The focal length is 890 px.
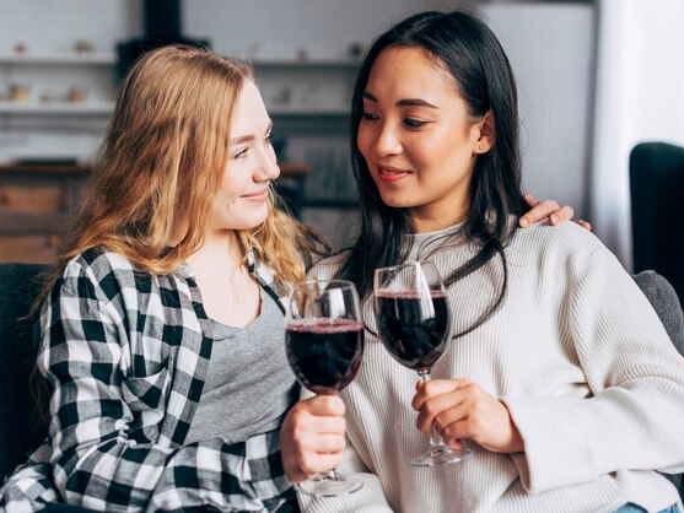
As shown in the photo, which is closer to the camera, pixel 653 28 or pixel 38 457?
pixel 38 457

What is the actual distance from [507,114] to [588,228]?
0.80 feet

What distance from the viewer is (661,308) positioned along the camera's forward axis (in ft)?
5.11

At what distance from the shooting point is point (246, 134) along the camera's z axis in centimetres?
149

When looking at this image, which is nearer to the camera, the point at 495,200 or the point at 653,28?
the point at 495,200

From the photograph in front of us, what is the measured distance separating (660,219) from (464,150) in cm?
130

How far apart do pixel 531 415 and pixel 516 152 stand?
55cm

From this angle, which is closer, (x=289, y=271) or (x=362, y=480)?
(x=362, y=480)

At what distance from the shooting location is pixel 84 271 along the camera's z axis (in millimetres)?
1347

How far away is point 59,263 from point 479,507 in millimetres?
758

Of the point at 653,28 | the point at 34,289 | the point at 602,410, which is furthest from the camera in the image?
the point at 653,28

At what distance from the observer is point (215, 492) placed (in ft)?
4.06

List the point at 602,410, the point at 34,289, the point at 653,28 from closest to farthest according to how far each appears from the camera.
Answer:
the point at 602,410 < the point at 34,289 < the point at 653,28

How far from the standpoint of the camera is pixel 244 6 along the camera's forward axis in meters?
6.11

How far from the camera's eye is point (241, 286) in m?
1.56

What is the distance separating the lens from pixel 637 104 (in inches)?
154

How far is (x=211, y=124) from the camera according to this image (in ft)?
4.80

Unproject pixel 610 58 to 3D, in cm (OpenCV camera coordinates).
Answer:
(121, -89, 401)

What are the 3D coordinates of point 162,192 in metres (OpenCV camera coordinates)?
(-0.30, -0.11, 1.48)

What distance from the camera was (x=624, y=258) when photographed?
158 inches

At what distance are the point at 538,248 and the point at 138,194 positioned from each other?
67 centimetres

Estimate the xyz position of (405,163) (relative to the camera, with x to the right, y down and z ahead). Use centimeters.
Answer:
(11, -16, 150)

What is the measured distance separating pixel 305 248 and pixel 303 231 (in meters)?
0.07
